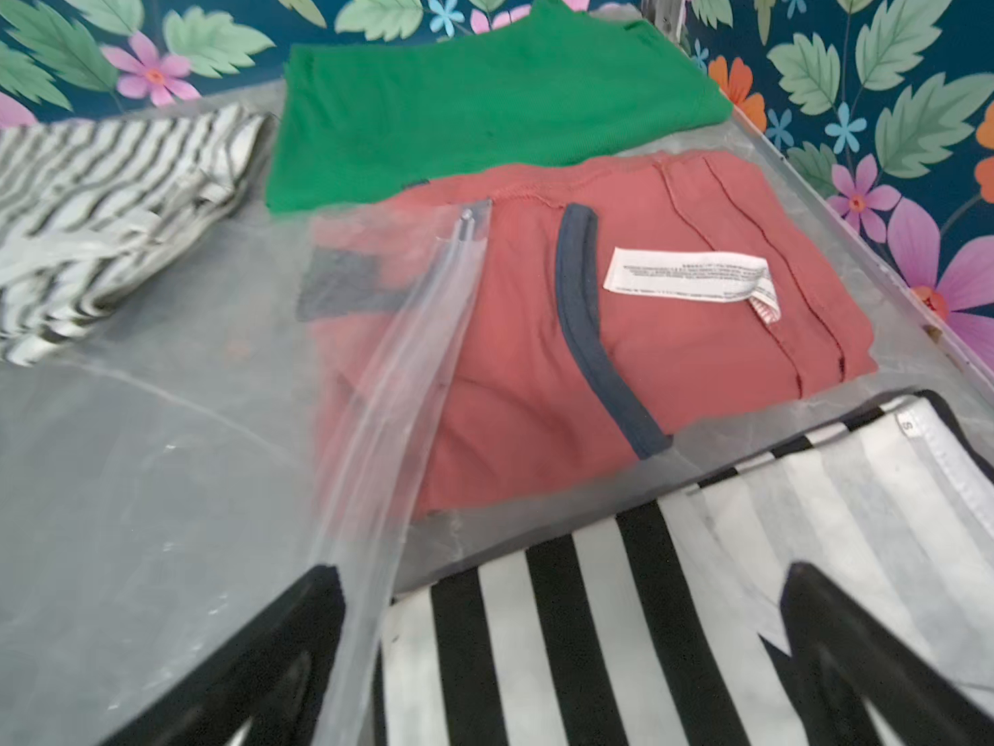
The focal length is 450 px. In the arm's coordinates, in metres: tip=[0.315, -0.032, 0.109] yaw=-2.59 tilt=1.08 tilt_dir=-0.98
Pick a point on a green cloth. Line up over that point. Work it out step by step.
Green cloth: at (562, 88)
Going straight down, the gripper lands at: (563, 630)
Offset right in the picture: about 0.005 m
Offset up in the picture: about 0.309 m
Picture right, in the arm's axes = (cos(yaw), sin(yaw)) = (cos(-2.59), sin(-2.59)) = (-0.852, -0.524)
Picture up, in the arm's axes = (-sin(yaw), cos(yaw)) = (0.524, -0.852)
Move = offset right * picture right + offset up * picture up = 0.005 * (-0.852, -0.524) + 0.309 * (0.524, -0.852) = (0.158, -0.266) m
Target = tip + move = (0.315, -0.032) + (0.158, -0.266) = (0.473, -0.298) m
Length of the move = sqrt(0.158^2 + (-0.266)^2) = 0.309 m
Lined up before moving (within 0.02 m)? 0.309 >= 0.02, so no
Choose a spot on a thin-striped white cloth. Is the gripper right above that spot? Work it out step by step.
Thin-striped white cloth: at (33, 220)
Going straight down, the gripper lands at: (563, 630)
Offset right in the picture: about -0.348 m
Offset up in the picture: about 0.213 m
Picture right, in the arm's axes = (cos(yaw), sin(yaw)) = (cos(-2.59), sin(-2.59)) = (-0.852, -0.524)
Picture up, in the arm's axes = (-sin(yaw), cos(yaw)) = (0.524, -0.852)
Move = offset right * picture right + offset up * picture up = -0.348 * (-0.852, -0.524) + 0.213 * (0.524, -0.852) = (0.408, 0.001) m
Target = tip + move = (0.315, -0.032) + (0.408, 0.001) = (0.723, -0.031) m
Length of the move = sqrt(0.408^2 + 0.001^2) = 0.408 m
Lined up (within 0.02 m)? 0.408 >= 0.02, so no
